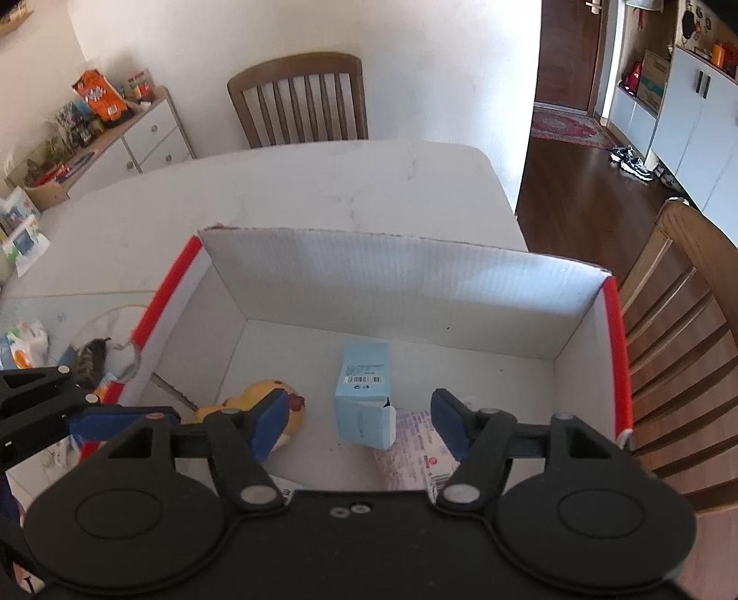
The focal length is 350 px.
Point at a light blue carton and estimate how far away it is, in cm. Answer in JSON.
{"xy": [362, 399], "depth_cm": 19.0}
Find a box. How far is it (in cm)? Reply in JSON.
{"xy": [620, 362], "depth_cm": 13.7}
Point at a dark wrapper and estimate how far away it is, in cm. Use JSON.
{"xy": [90, 363], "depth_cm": 27.6}
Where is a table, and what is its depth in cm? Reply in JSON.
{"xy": [346, 189], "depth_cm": 40.9}
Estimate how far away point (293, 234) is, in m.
0.209
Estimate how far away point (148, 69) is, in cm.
83.5
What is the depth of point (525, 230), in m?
1.385
